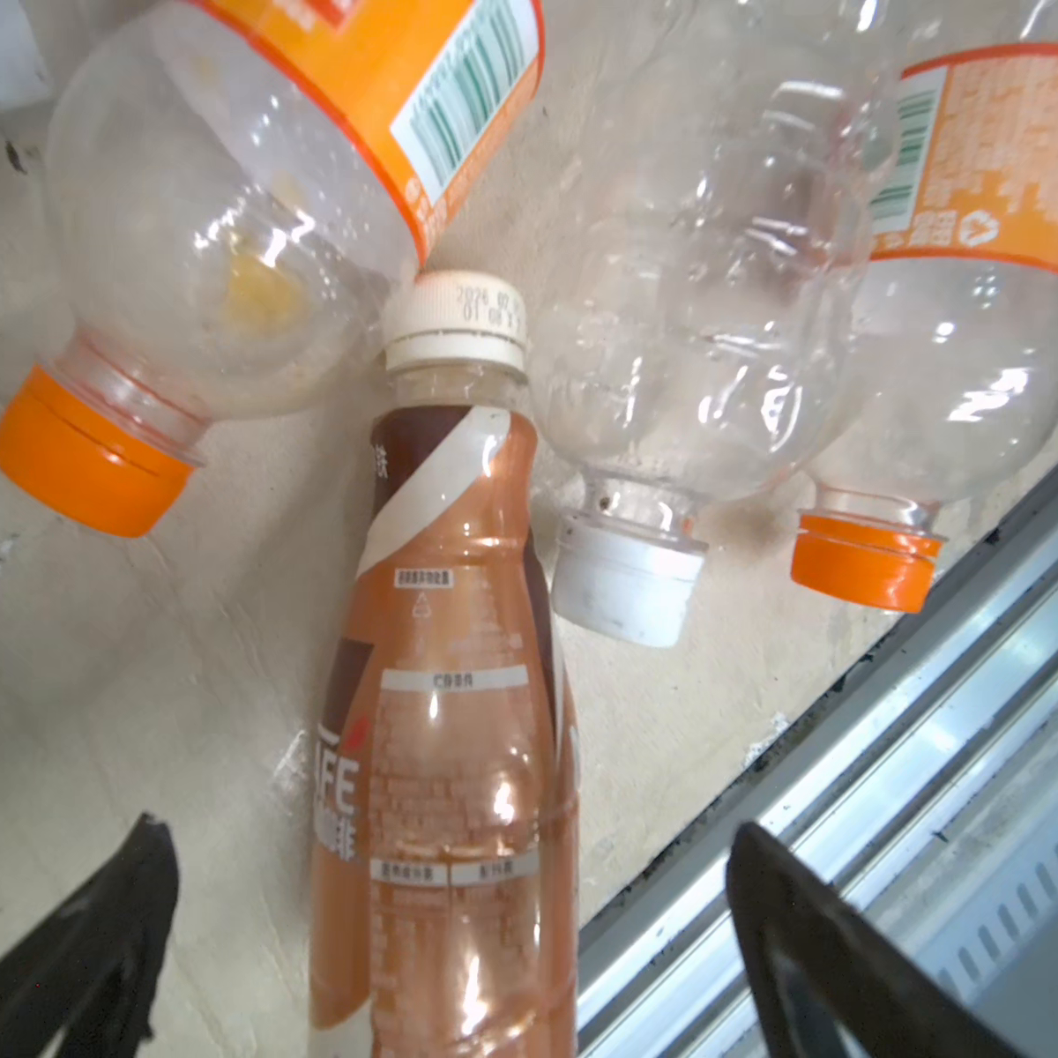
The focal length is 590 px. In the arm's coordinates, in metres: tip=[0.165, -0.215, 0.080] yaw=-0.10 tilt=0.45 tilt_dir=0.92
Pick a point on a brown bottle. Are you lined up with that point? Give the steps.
Brown bottle: pixel (443, 732)
Spot straight below the gripper: (443, 809)
Offset right in the picture: about 0.001 m
Offset up in the picture: about 0.011 m
Picture right, in the arm's axes = (cos(yaw), sin(yaw)) = (cos(-0.10), sin(-0.10)) = (0.995, -0.100)
Picture up, in the arm's axes = (-sin(yaw), cos(yaw)) = (0.100, 0.995)
Move = offset right * picture right + offset up * picture up = 0.001 * (0.995, -0.100) + 0.011 * (0.100, 0.995) = (0.002, 0.011) m
Goal = tip + move = (0.165, -0.215) + (0.002, 0.011) = (0.167, -0.204) m
Length of the move = sqrt(0.002^2 + 0.011^2) = 0.011 m
Lined up (within 0.02 m)? 0.011 < 0.02, so yes
